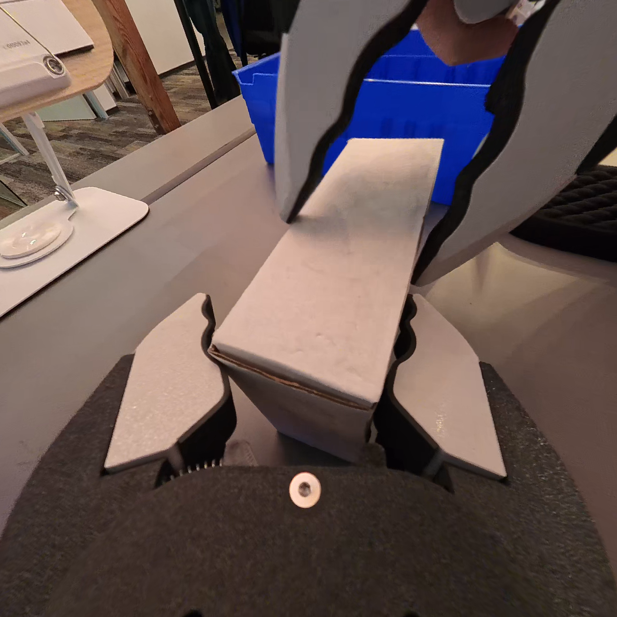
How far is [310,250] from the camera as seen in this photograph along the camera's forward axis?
0.10 m

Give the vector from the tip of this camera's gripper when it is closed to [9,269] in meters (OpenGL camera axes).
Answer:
(-0.320, 0.034, -0.134)

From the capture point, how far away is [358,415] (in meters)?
0.07

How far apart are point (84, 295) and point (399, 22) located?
30.6cm

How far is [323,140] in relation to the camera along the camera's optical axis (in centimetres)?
8.7

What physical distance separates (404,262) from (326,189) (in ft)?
0.18

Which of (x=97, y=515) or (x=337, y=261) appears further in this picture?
(x=337, y=261)

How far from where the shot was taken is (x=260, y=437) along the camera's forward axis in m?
0.16

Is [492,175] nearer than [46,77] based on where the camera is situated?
Yes

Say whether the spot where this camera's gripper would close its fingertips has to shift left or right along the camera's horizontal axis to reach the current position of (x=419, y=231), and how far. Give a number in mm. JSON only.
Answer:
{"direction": "right", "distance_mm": 43}

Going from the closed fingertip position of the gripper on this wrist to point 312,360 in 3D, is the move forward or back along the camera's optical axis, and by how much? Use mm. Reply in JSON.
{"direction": "back", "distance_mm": 73}

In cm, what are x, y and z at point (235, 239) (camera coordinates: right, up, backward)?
(-7.8, 7.4, -27.8)

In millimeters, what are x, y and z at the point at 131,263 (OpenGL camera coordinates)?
(-184, 46, -270)

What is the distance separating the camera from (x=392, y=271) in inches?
3.44

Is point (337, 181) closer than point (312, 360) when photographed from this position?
No

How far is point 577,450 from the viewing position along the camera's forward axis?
13.9 cm

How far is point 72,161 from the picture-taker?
2.38 meters

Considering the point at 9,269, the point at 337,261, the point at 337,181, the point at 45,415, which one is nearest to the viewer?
the point at 337,261

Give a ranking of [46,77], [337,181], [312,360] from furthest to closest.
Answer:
[46,77], [337,181], [312,360]

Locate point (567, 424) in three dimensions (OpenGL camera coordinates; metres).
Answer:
(0.146, -0.066, -0.146)

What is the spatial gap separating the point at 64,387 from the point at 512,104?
29.0cm

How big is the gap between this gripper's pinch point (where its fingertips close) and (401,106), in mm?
206

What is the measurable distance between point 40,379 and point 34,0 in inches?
11.63

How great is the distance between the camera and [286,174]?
9.5 centimetres

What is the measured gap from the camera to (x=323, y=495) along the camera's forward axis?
0.161 feet

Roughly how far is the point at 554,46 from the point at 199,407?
12.6 cm

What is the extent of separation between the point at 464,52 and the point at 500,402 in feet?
0.44
